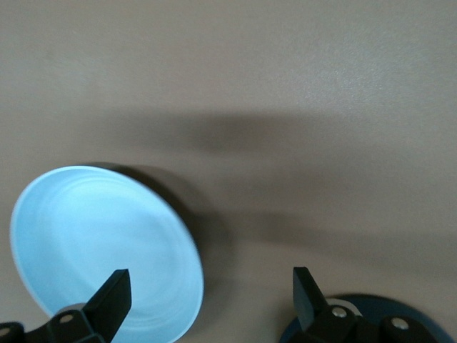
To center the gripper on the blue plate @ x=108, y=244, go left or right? left
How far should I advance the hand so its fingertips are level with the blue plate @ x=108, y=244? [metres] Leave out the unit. 0.117
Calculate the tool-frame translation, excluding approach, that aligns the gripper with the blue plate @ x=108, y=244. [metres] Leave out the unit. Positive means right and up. [-0.113, -0.027]
